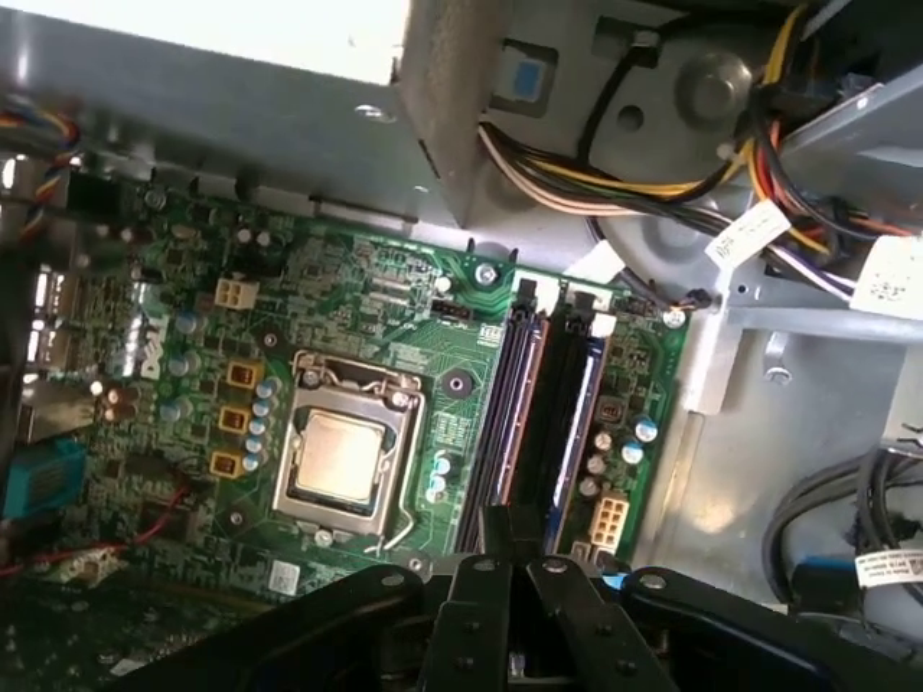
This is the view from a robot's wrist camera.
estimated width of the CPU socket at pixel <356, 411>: 5.0 centimeters
